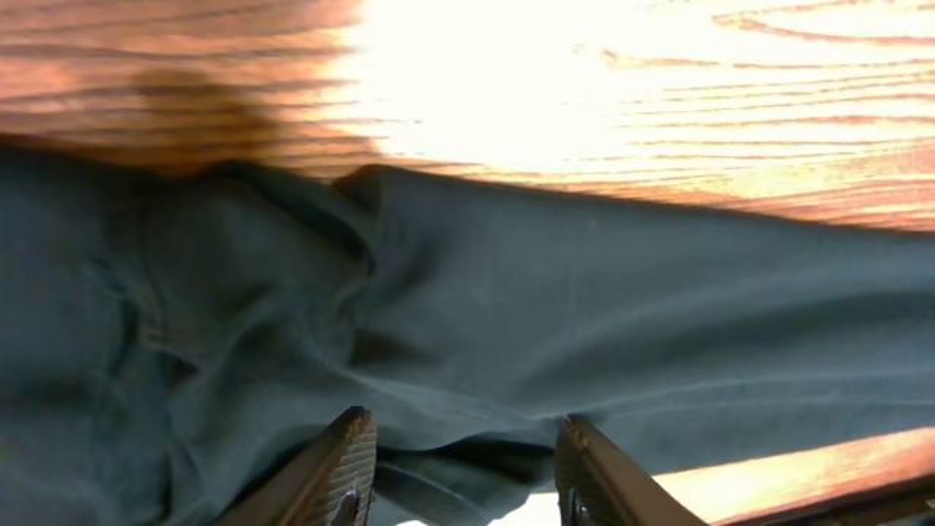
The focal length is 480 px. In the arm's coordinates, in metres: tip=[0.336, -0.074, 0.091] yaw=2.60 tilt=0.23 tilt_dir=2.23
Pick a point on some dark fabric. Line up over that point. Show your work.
Dark fabric: at (238, 300)
Where the gripper would land: (412, 222)
Gap right in the image ≈ -0.066 m
Gap up in the image ≈ -0.024 m
Image right, in the arm's axes = (cos(yaw), sin(yaw)) = (cos(2.60), sin(2.60)) = (-0.857, 0.516)
Image up, in the arm's axes = (-sin(yaw), cos(yaw)) = (-0.516, -0.857)
Move = gap right · image right + gap up · image up = -0.066 · (-0.857, 0.516) + (-0.024) · (-0.516, -0.857) = (0.069, -0.013) m
Goal = tip + move = (0.336, -0.074) + (0.069, -0.013) = (0.405, -0.087) m
Length of the move = √(0.069² + (-0.013)²) = 0.070 m
Lined up to begin with (within 0.02 m)? 0.070 ≥ 0.02, so no
